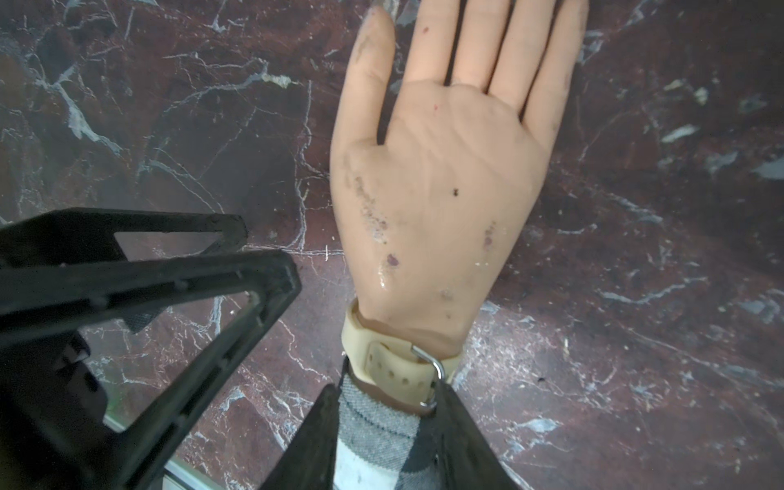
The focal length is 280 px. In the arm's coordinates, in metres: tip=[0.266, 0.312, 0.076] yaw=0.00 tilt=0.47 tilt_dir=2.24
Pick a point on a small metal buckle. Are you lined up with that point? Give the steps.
Small metal buckle: at (417, 351)
Spot straight below the gripper: (396, 378)
Gap right in the picture ≈ 0.007 m
Gap up in the picture ≈ 0.009 m
Picture right, in the arm's axes = (cos(yaw), sin(yaw)) = (cos(0.00), sin(0.00)) = (1.000, 0.000)
Picture up, in the arm's axes = (-sin(yaw), cos(yaw)) = (0.000, 1.000)
Move = gap right × picture right + gap up × picture up = 0.007 × (1.000, 0.000) + 0.009 × (0.000, 1.000) = (0.007, 0.009) m
New position = tip + move = (0.266, 0.312) + (0.007, 0.009) = (0.273, 0.321) m
Distance to move = √(0.007² + 0.009²) = 0.011 m
Lined up (within 0.02 m)? 0.011 < 0.02, so yes
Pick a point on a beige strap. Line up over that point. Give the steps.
Beige strap: at (385, 363)
Spot straight below the gripper: (396, 378)
Gap right in the picture ≈ -0.005 m
Gap up in the picture ≈ 0.005 m
Picture right, in the arm's axes = (cos(yaw), sin(yaw)) = (cos(0.00), sin(0.00)) = (1.000, 0.000)
Picture up, in the arm's axes = (-sin(yaw), cos(yaw)) = (0.000, 1.000)
Move = gap right × picture right + gap up × picture up = -0.005 × (1.000, 0.000) + 0.005 × (0.000, 1.000) = (-0.005, 0.005) m
New position = tip + move = (0.266, 0.312) + (-0.005, 0.005) = (0.261, 0.317) m
Distance to move = √((-0.005)² + 0.005²) = 0.007 m
Lined up to begin with (within 0.02 m)? 0.007 < 0.02, so yes
